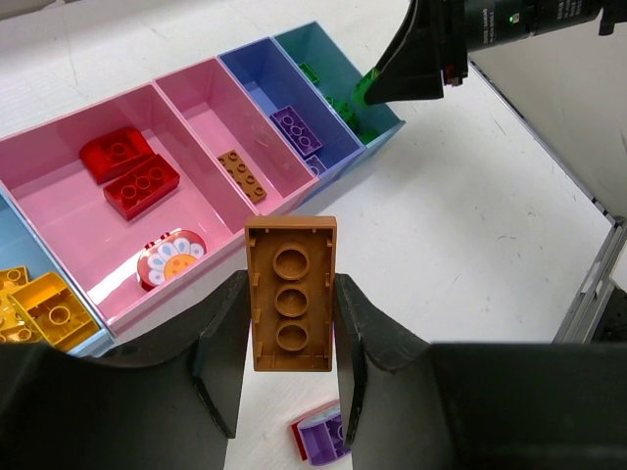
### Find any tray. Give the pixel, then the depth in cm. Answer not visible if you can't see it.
58,210, 35 centimetres

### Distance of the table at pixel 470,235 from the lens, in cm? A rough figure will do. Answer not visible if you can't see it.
About 53 centimetres

